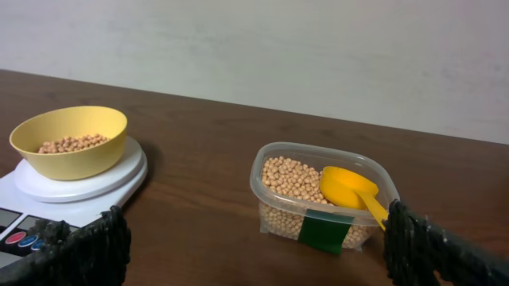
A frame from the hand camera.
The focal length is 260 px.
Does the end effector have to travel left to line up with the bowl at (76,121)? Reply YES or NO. YES
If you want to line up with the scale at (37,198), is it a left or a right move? left
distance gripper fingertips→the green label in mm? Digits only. 202
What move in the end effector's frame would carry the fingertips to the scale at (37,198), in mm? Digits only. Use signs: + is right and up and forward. -238, -103, 157
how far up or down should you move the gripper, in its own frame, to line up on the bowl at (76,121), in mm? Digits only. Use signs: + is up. -48
